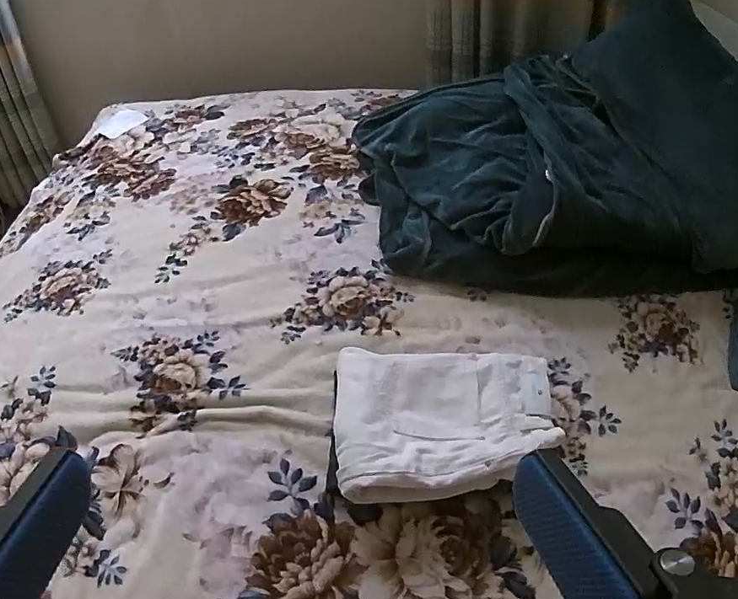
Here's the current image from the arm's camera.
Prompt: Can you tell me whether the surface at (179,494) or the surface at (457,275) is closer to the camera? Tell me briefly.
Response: The surface at (179,494), it seems.

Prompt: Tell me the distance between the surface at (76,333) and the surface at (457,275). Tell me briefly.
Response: Estimated: 27.3 inches.

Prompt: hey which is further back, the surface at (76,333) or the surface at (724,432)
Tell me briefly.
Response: the surface at (76,333)

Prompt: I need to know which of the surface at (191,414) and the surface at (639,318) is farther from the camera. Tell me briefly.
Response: Probably the surface at (639,318).

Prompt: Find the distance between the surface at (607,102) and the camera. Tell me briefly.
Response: Looks like 39.9 inches.

